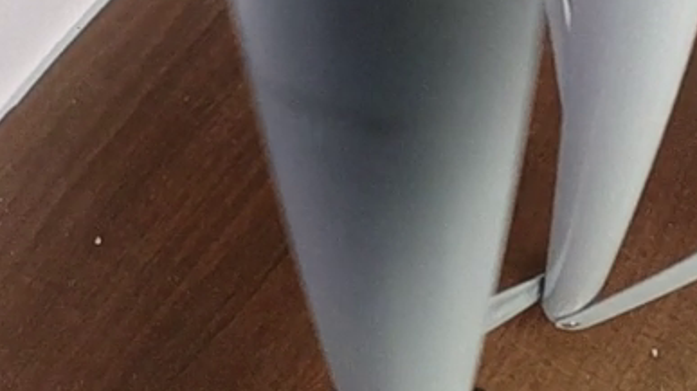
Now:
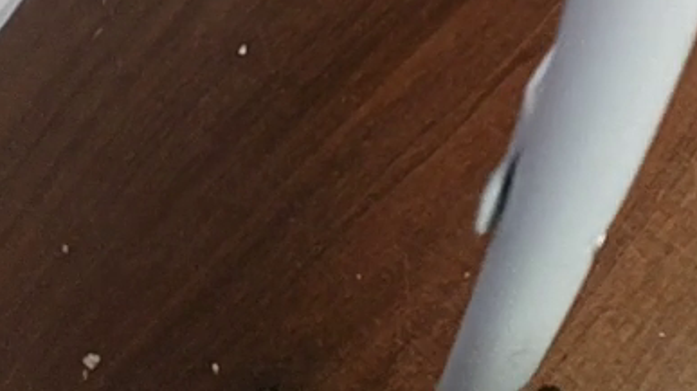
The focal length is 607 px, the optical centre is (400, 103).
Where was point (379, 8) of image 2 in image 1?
[195, 199]
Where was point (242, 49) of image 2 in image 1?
[97, 240]
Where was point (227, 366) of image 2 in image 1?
out of view
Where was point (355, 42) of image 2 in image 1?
[177, 230]
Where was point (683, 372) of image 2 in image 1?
out of view
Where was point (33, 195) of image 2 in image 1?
out of view
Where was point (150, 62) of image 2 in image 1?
[33, 252]
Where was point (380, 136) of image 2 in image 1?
[195, 306]
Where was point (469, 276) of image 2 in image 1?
out of view
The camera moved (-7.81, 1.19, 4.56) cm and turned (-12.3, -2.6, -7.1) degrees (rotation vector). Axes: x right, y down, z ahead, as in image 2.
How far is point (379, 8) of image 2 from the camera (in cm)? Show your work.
Same point in image 1: (195, 199)
Lens distortion: too large to triangulate
Estimated depth ≈ 23.7 cm
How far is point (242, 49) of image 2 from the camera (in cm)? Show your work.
Same point in image 1: (97, 240)
Lens distortion: too large to triangulate
Estimated depth ≈ 24.0 cm
